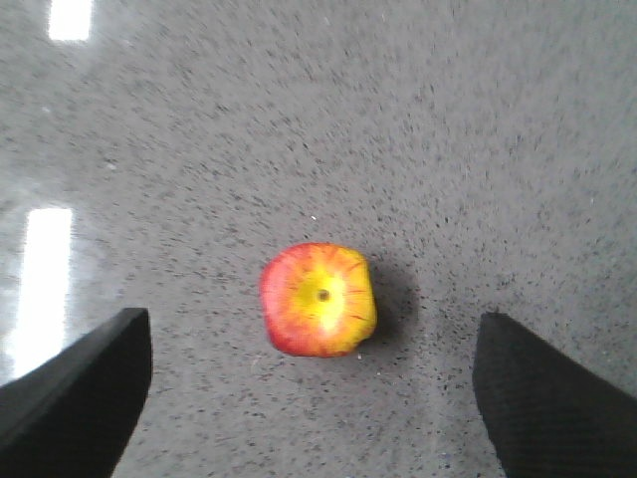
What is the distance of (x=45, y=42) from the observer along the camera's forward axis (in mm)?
359

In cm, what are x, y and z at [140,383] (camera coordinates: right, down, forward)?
(-3.9, 3.6, 11.0)

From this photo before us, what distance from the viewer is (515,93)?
34.9 centimetres

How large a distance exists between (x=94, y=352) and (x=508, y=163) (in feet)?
0.998

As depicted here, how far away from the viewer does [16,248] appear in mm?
320

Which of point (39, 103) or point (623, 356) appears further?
point (39, 103)

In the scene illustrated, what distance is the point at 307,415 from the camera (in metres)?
0.294

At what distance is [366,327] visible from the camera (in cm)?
24.8

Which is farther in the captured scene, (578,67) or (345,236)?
(578,67)

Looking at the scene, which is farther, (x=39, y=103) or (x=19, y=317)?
(x=39, y=103)

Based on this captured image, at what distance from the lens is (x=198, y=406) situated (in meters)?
0.295

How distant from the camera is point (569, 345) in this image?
0.307 m

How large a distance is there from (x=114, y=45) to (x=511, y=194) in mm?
298

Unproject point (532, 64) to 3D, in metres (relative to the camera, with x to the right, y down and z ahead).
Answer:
(0.154, -0.115, 0.355)

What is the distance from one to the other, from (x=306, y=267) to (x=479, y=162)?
15.6cm

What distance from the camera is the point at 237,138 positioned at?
1.115 ft

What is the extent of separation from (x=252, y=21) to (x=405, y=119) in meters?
0.135

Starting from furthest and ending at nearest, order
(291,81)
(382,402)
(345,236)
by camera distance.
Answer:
(291,81) > (345,236) > (382,402)

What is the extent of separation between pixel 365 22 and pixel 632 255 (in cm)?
24.3

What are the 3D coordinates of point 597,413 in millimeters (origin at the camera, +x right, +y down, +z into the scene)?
(41, 28, 73)

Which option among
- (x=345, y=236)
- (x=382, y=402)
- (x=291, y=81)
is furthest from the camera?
(x=291, y=81)

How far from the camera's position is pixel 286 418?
29.4 centimetres

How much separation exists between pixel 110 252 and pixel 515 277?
0.853ft
